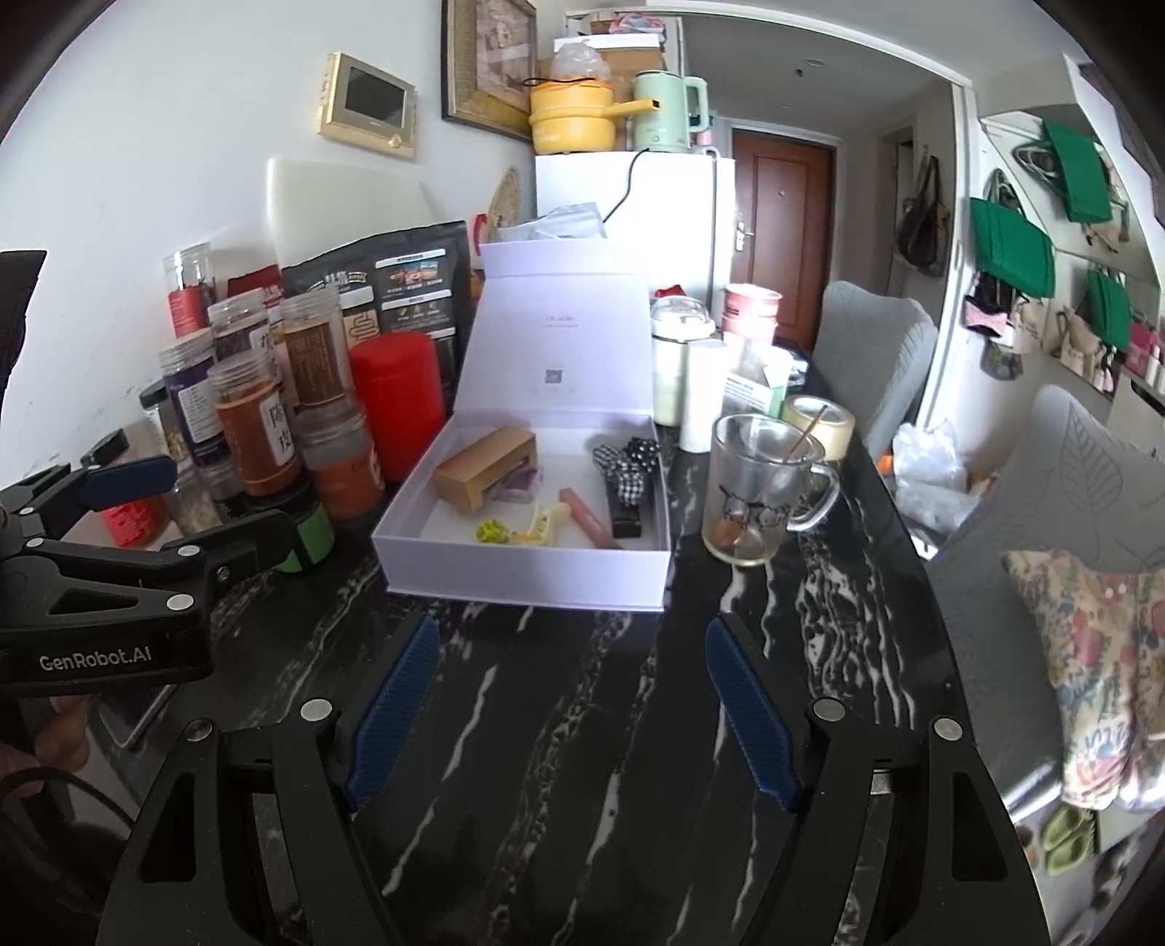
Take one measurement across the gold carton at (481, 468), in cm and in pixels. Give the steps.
Actual span ≈ 11.0 cm
Edge pixels: (443, 499), (531, 430)
Span in the image = √((531 − 443)² + (499 − 430)²) = 112 px
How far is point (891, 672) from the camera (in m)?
0.256
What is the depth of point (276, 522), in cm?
12.5
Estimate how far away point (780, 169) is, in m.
2.662
